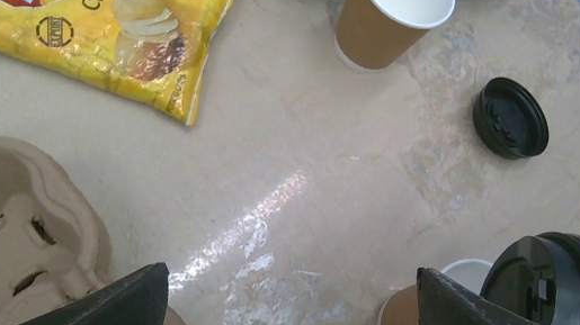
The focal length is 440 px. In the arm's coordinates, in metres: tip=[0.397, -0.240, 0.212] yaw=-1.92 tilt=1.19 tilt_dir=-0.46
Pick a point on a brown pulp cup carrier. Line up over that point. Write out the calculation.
Brown pulp cup carrier: pixel (28, 244)
Going straight down, the gripper lands at: (227, 318)
Gap right in the image: about -0.127 m
Gap up in the image: about 0.037 m
Image right, in the arm's axes = (cos(yaw), sin(yaw)) = (cos(-1.92), sin(-1.92)) = (-0.342, -0.940)
Image up, in the arm's axes = (-sin(yaw), cos(yaw)) = (0.940, -0.342)
Move = gap right * image right + gap up * image up = -0.127 * (-0.342, -0.940) + 0.037 * (0.940, -0.342) = (0.078, 0.107) m
New position = tip + move = (0.397, -0.240) + (0.078, 0.107) = (0.475, -0.133) m
Length of the move = sqrt(0.078^2 + 0.107^2) = 0.132 m
Already lined up (within 0.02 m)? 0.132 >= 0.02, so no
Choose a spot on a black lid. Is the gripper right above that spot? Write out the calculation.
Black lid: pixel (508, 118)
Going straight down, the gripper lands at: (227, 318)
Gap right in the image: about 0.282 m
Gap up in the image: about 0.211 m
Image right, in the arm's axes = (cos(yaw), sin(yaw)) = (cos(-1.92), sin(-1.92)) = (-0.342, -0.940)
Image up, in the arm's axes = (-sin(yaw), cos(yaw)) = (0.940, -0.342)
Move = gap right * image right + gap up * image up = 0.282 * (-0.342, -0.940) + 0.211 * (0.940, -0.342) = (0.102, -0.337) m
New position = tip + move = (0.397, -0.240) + (0.102, -0.337) = (0.499, -0.577) m
Length of the move = sqrt(0.102^2 + (-0.337)^2) = 0.352 m
Lined up (within 0.02 m)? 0.352 >= 0.02, so no
